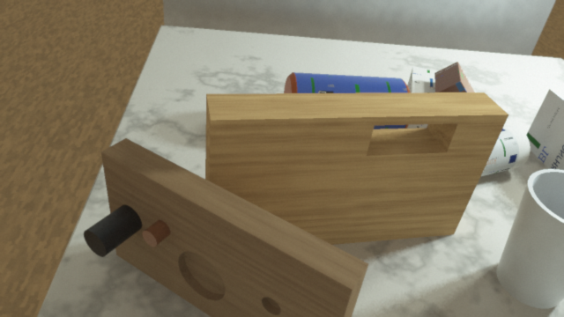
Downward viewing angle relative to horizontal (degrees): 36
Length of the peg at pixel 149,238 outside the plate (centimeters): 1
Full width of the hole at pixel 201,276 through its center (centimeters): 4
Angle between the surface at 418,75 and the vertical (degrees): 90
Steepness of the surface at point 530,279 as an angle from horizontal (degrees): 83
